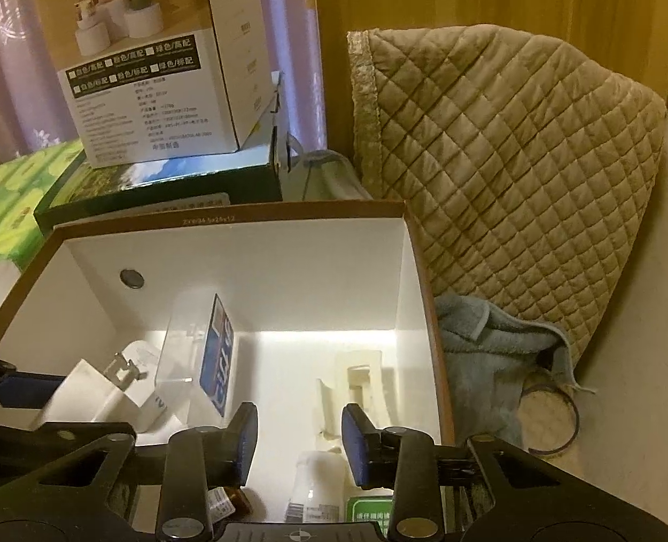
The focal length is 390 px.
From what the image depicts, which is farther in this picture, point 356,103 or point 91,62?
point 356,103

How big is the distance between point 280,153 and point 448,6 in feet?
0.91

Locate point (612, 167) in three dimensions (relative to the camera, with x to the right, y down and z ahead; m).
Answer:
(0.348, -0.139, 0.400)

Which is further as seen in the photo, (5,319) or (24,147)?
(24,147)

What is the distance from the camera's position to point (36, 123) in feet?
3.88

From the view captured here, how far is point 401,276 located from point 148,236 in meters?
0.17

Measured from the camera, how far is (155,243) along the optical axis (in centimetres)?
25.0

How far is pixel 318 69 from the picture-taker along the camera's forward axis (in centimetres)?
41.1

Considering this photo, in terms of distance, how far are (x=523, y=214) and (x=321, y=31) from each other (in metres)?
0.32

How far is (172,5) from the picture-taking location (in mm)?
195

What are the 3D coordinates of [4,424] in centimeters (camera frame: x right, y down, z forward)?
(-19.5, 8.6, 16.4)

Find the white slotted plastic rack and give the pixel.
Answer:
(354, 386)

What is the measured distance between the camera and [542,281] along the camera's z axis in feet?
1.67

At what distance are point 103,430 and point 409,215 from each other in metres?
0.20

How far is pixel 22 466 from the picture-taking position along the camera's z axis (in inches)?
3.47

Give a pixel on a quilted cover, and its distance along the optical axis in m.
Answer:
(504, 172), 0.428 m

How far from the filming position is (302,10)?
1040 millimetres

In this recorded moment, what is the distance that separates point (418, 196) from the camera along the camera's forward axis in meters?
0.45

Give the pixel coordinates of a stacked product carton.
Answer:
(151, 71)

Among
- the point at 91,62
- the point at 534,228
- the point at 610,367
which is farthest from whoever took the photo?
the point at 610,367
